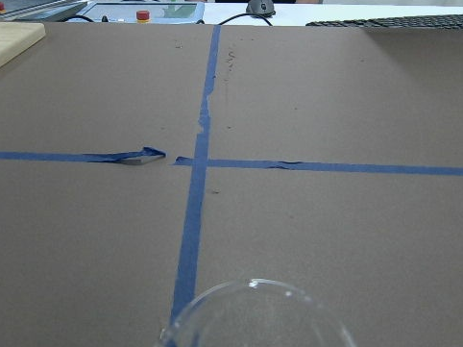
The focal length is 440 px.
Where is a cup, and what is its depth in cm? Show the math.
Location: (255, 335)
Endpoints: (160, 336), (351, 336)
Span in pixels = 351 - 160 = 191 px
Physical span ≈ 8.3 cm
Distance = focal length × physical span / span in pixels = 440 × 8.3 / 191 = 19.1 cm
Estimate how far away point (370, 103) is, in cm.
41.6
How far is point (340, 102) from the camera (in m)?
0.416
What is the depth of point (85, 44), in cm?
57.7
